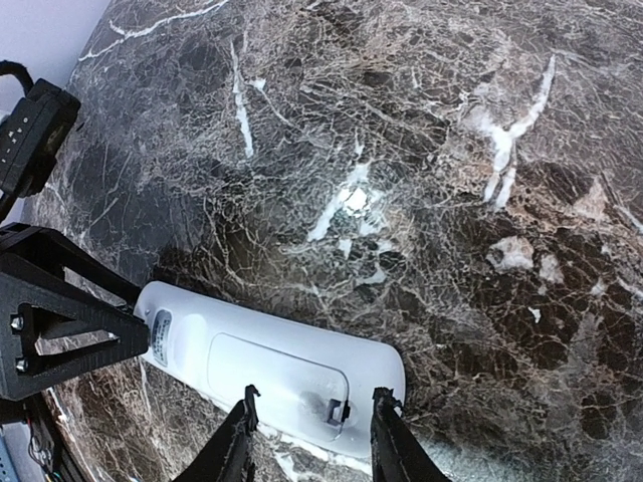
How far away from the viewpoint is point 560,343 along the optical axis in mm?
93

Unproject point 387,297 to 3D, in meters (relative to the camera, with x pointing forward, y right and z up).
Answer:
(0.124, 0.028, -0.021)

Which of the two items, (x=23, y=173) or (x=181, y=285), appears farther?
(x=181, y=285)

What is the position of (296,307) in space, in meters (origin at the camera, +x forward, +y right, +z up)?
(0.141, -0.006, -0.027)

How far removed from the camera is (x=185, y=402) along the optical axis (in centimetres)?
16.6

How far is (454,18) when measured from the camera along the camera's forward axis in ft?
0.398

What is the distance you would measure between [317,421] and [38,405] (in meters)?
0.359

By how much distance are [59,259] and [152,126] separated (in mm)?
107

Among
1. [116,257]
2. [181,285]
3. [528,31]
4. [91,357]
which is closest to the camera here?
[528,31]

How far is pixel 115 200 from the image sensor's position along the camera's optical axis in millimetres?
219

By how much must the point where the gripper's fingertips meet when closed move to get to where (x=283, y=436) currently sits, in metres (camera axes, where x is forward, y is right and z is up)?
(0.043, -0.013, -0.035)

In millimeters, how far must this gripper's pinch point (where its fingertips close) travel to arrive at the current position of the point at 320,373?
18

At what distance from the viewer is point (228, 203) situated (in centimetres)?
16.5

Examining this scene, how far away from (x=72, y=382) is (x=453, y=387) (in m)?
0.298

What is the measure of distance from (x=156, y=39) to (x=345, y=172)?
0.218m

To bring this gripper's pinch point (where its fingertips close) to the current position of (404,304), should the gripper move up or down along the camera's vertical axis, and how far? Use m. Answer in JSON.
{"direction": "up", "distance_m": 0.029}

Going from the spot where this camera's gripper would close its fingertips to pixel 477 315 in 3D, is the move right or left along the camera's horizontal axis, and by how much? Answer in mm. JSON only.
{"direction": "right", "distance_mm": 57}

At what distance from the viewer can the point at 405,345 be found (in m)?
0.119

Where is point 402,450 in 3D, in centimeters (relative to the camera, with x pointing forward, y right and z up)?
(6.5, 2.0, -4.6)

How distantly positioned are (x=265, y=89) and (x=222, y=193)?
58 mm

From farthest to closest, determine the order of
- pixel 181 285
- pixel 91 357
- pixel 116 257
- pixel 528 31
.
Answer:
pixel 116 257 > pixel 181 285 > pixel 91 357 > pixel 528 31

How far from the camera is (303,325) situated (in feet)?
0.424

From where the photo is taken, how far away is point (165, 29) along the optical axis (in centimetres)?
22.6

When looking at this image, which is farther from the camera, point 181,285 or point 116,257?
point 116,257

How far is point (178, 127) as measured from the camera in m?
0.194

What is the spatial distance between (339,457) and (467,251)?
0.319 ft

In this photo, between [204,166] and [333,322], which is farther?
[204,166]
